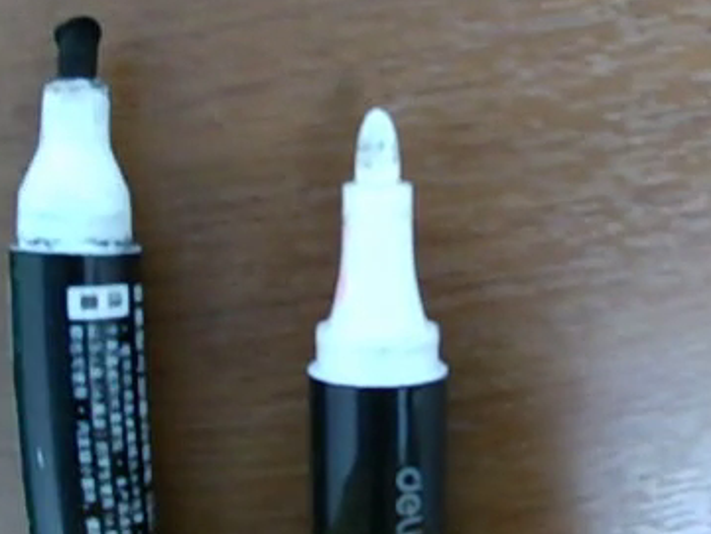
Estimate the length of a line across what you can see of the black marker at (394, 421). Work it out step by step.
True size ≈ 1.3 cm
Edge pixels: (312, 423), (446, 421)
Size in pixels = √((446 - 312)² + (423 - 421)²) = 134 px
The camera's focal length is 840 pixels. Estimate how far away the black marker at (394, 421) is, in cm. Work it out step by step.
Depth = focal length × true size / size in pixels = 840 × 1.3 / 134 = 8.1 cm
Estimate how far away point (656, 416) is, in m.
0.09
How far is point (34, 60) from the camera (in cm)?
9.4
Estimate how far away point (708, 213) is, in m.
0.09
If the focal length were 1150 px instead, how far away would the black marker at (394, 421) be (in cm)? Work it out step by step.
Depth = focal length × true size / size in pixels = 1150 × 1.3 / 134 = 11.2 cm
